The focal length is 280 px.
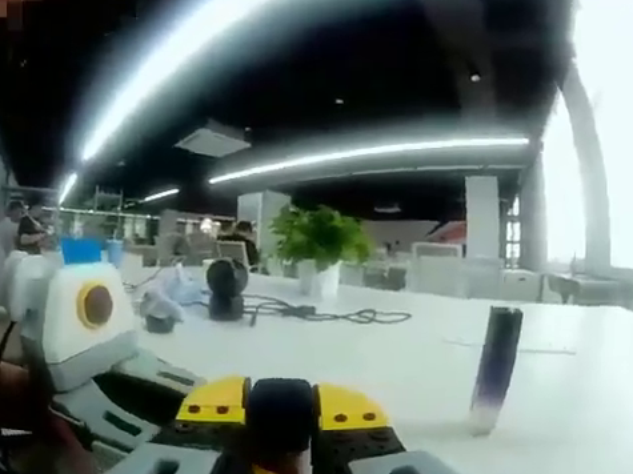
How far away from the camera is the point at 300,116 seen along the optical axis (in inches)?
133.36

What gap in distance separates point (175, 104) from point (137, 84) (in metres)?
0.66

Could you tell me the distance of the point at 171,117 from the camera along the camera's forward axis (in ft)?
10.46

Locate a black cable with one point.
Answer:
[312, 313]

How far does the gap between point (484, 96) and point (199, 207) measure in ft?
15.98

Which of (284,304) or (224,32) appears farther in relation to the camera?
(224,32)

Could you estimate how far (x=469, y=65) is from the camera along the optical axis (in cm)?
207.0

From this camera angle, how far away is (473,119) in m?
2.98

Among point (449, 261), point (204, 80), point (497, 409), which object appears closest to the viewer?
point (497, 409)

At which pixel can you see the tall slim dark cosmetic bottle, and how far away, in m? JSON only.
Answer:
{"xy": [497, 366], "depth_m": 0.189}

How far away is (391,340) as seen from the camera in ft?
1.67

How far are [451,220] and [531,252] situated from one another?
1.59 m

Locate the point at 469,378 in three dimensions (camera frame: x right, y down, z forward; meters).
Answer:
(0.216, 0.191, 0.313)

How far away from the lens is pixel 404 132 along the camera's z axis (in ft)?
11.82

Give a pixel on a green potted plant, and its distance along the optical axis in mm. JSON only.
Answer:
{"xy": [320, 241], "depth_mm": 899}

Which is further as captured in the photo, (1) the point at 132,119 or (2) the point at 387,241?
(2) the point at 387,241

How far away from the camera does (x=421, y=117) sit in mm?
3187

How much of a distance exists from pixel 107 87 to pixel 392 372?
11.925 feet

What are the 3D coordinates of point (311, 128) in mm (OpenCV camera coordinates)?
(-54, -1487, 3672)

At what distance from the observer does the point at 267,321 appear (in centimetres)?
59.7
